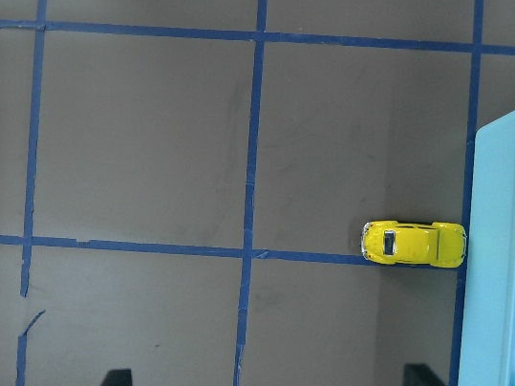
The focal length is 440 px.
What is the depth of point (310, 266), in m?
0.491
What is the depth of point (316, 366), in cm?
49.3
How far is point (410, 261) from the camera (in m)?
0.458
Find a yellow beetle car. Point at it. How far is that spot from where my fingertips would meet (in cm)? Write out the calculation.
Where the fingertips would meet: pixel (264, 376), depth ≈ 16.0 cm
Yellow beetle car: pixel (390, 242), depth ≈ 45.6 cm
Forward = object depth − fingertip depth = 45.6 − 16.0 = 29.6 cm
Right of the fingertips ≈ 15.0 cm
Down from the fingertips ≈ -3.1 cm
Total distance = √(forward² + right² + down²) = √(29.6² + 15.0² + (-3.1)²) = 33.3 cm
